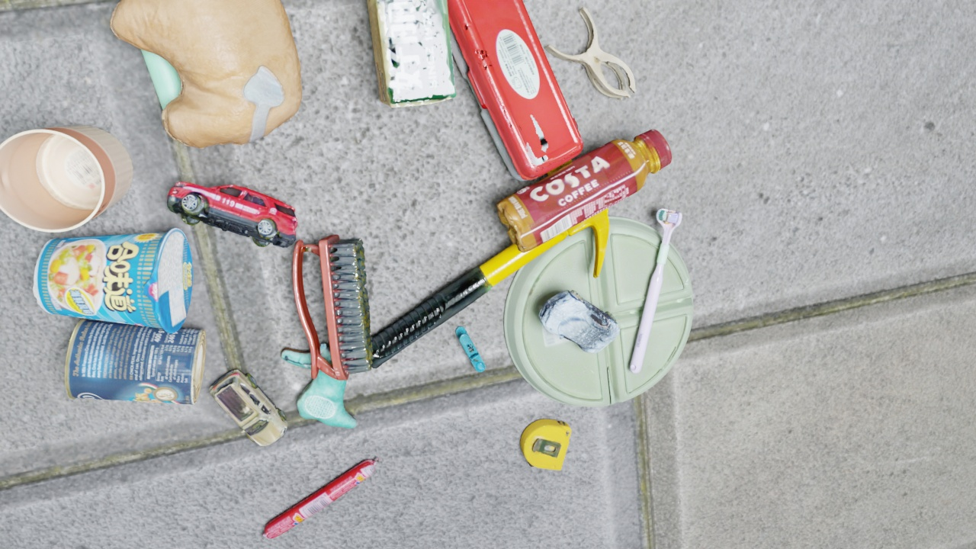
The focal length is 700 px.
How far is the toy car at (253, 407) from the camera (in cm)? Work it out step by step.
Edge pixels: (221, 376), (277, 440)
True size across the view: about 8.9 cm
Size in pixels = sqrt((277 - 221)^2 + (440 - 376)^2) = 85 px
Distance = focal length * true size / size in pixels = 700 * 8.9 / 85 = 73.3 cm
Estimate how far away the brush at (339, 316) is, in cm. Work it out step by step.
Edge pixels: (327, 236), (340, 380)
True size across the view: about 14.4 cm
Size in pixels = sqrt((340 - 327)^2 + (380 - 236)^2) = 145 px
Distance = focal length * true size / size in pixels = 700 * 14.4 / 145 = 69.5 cm
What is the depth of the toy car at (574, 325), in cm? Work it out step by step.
Edge pixels: (546, 301), (611, 342)
True size across the view: about 8.1 cm
Size in pixels = sqrt((611 - 546)^2 + (342 - 301)^2) = 77 px
Distance = focal length * true size / size in pixels = 700 * 8.1 / 77 = 73.6 cm
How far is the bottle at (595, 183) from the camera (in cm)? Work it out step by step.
Edge pixels: (507, 229), (667, 143)
True size across the view: about 17.8 cm
Size in pixels = sqrt((667 - 507)^2 + (229 - 143)^2) = 182 px
Distance = focal length * true size / size in pixels = 700 * 17.8 / 182 = 68.5 cm
